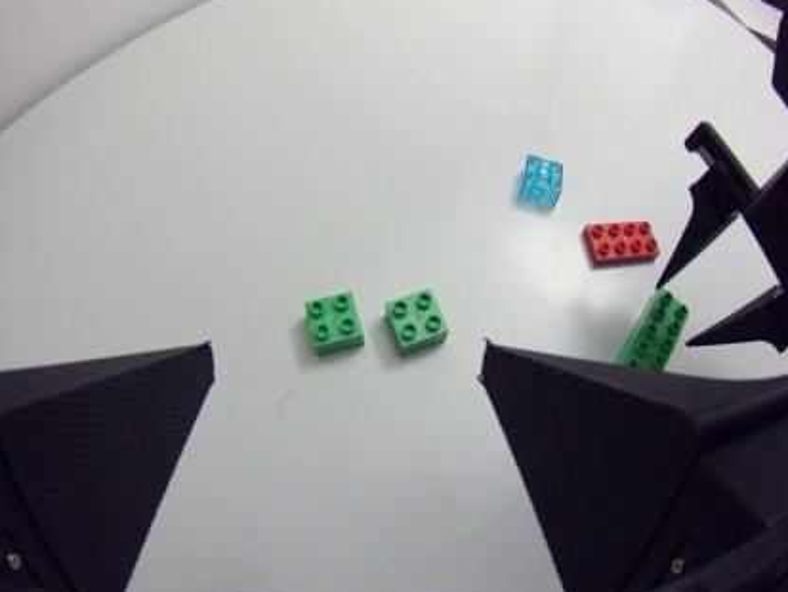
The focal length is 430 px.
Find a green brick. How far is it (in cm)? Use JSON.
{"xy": [413, 312], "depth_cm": 26.3}
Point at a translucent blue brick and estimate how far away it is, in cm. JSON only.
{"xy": [544, 170], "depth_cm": 31.3}
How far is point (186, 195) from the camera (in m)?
0.358
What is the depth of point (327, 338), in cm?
25.9
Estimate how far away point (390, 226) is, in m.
0.321
